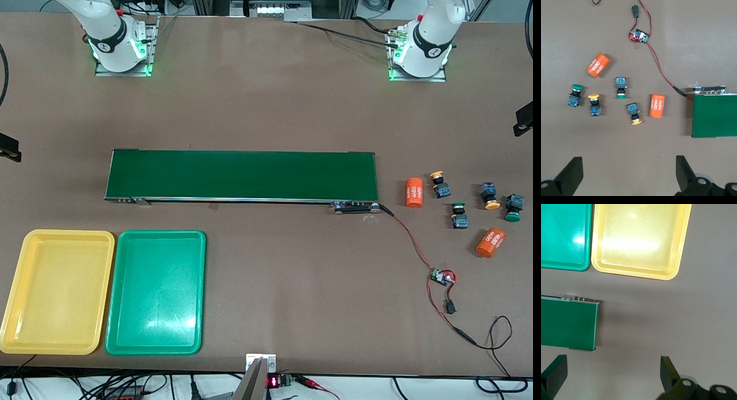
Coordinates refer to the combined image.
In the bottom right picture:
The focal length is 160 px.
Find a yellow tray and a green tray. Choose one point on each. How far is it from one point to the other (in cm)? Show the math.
Yellow tray: pixel (639, 239), depth: about 48.3 cm
Green tray: pixel (546, 233), depth: about 47.7 cm
Difference across the image: about 28.3 cm
Depth difference = 48.3 - 47.7 = 0.6 cm
Distance = sqrt(difference across the image^2 + depth difference^2) = sqrt(28.3^2 + 0.6^2) = 28.3 cm
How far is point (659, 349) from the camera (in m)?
0.575
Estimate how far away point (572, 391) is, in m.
0.618
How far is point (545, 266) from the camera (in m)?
0.479
